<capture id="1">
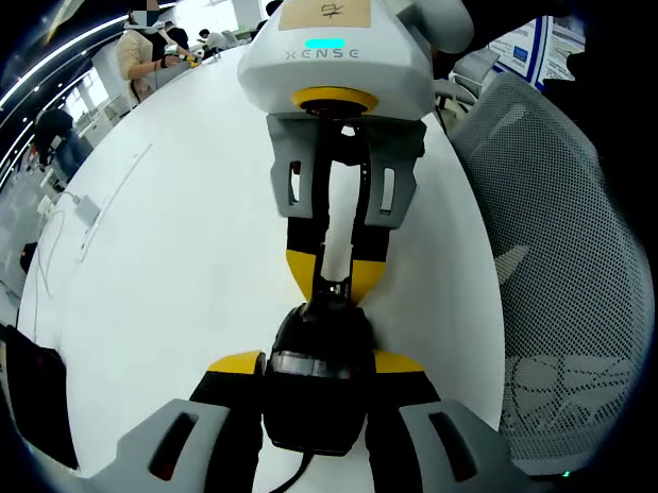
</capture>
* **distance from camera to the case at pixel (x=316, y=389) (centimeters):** 7.9
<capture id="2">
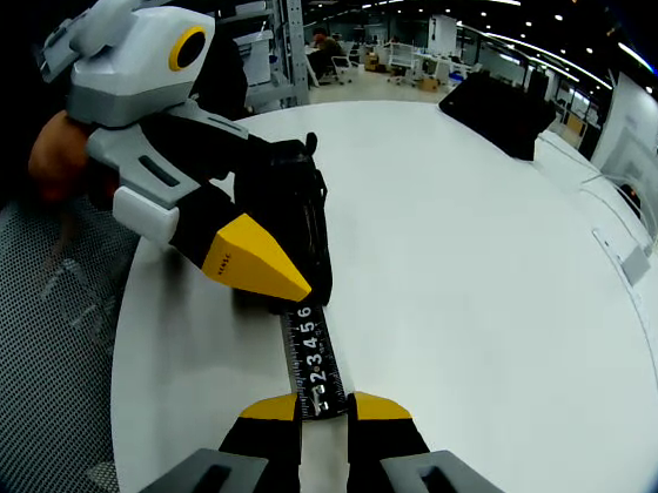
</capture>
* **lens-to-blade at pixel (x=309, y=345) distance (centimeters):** 13.2
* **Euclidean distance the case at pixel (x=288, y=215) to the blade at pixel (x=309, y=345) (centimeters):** 7.5
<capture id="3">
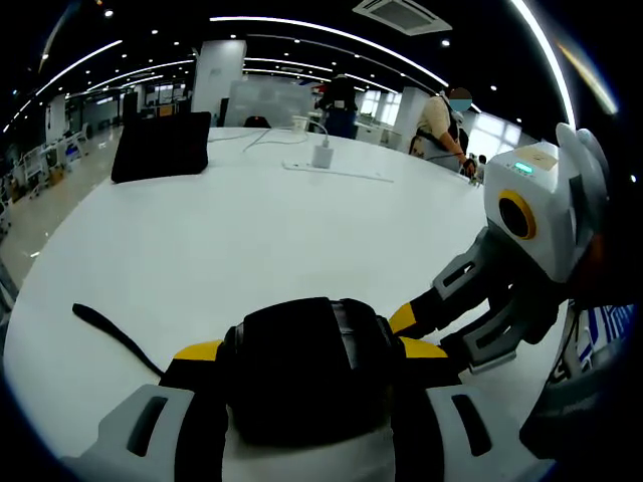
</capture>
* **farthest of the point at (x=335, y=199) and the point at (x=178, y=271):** point at (x=335, y=199)
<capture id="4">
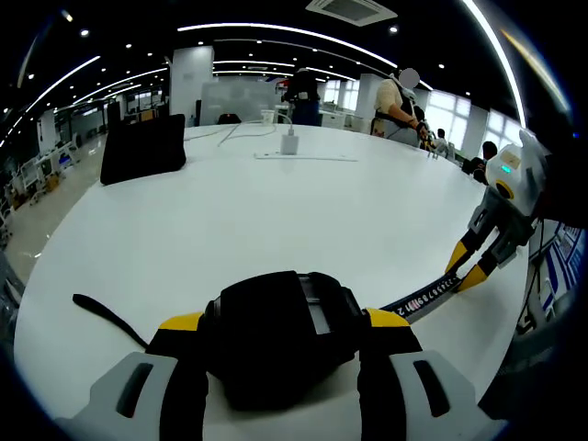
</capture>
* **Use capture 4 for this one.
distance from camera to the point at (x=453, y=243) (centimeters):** 26.0
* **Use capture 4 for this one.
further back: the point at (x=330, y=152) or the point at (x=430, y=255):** point at (x=330, y=152)
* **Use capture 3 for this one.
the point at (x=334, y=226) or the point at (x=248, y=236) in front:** point at (x=248, y=236)
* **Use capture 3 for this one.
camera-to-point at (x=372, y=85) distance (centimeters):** 497.0
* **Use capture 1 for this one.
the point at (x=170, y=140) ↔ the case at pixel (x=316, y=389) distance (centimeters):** 48.8
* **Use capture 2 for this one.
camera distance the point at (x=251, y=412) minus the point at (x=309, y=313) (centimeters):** -7.4
